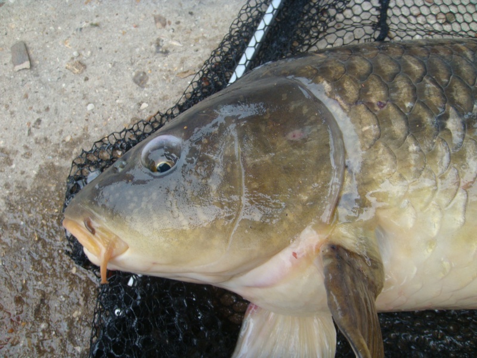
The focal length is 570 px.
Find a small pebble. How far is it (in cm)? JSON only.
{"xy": [19, 56], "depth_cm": 38.3}
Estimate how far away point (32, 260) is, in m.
0.330
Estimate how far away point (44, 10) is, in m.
0.397
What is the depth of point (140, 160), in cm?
23.8
